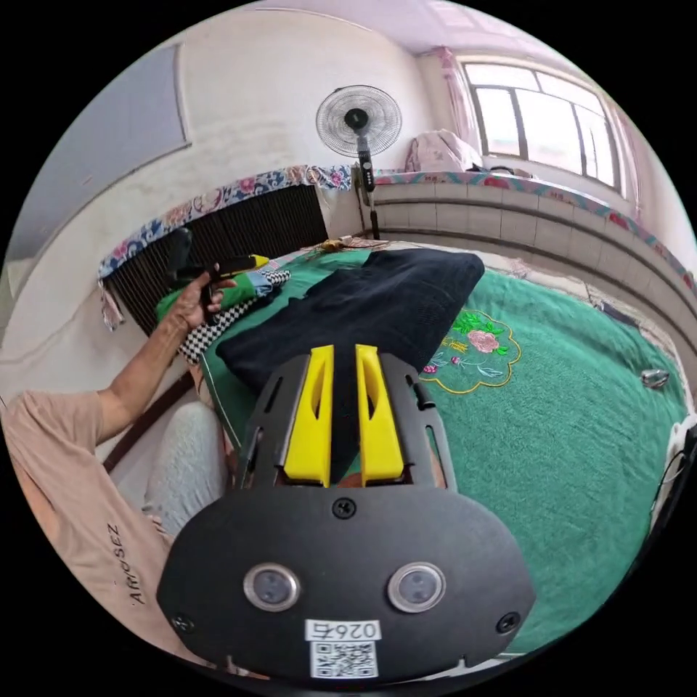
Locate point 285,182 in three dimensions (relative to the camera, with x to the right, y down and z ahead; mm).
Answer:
(-371, -979, 893)

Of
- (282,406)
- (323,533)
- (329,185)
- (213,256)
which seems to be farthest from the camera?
(329,185)

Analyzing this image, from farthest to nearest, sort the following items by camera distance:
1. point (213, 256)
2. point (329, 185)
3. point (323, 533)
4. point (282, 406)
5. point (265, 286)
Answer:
point (329, 185), point (213, 256), point (265, 286), point (282, 406), point (323, 533)

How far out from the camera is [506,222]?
2.706ft

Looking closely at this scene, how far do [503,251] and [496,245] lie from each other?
60mm

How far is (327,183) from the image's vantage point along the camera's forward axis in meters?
1.08

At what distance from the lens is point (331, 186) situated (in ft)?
3.64

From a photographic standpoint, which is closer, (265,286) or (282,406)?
(282,406)

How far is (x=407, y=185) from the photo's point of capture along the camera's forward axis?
1074mm

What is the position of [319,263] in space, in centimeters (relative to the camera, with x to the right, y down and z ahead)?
(-13.2, -39.0, 82.3)

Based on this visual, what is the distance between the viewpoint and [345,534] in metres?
0.04

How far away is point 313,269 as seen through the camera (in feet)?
2.63

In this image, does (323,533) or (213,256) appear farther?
(213,256)

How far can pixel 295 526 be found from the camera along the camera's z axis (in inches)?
1.57

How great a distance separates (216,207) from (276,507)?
1226 millimetres

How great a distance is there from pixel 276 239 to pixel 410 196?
0.94m

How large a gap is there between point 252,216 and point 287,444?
4.069 ft

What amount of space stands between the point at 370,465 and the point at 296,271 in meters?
0.90

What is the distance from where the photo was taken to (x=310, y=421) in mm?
75

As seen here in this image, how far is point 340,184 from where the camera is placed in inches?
45.19

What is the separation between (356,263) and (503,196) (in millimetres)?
994

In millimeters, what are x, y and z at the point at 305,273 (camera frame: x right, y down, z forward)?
(-185, -330, 789)

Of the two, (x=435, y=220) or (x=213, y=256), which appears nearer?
(x=213, y=256)
